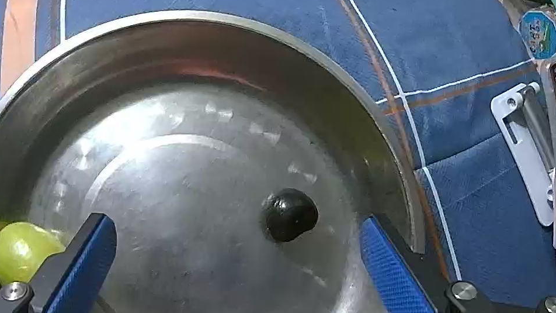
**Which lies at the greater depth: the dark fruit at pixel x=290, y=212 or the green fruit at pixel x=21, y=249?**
the dark fruit

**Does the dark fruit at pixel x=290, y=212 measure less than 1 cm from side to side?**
no

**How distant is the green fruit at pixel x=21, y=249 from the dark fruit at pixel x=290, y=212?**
13.0 cm

